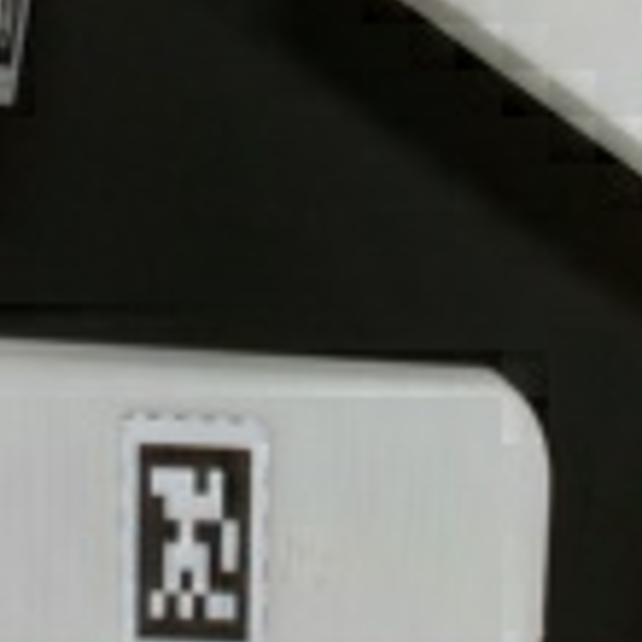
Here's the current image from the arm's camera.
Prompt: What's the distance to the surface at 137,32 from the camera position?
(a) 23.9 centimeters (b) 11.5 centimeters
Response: a

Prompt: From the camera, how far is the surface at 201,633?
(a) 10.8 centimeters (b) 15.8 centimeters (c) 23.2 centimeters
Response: b

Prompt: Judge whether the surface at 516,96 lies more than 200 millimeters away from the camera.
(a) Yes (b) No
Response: a

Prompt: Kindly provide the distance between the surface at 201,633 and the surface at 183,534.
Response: 1.0 centimeters

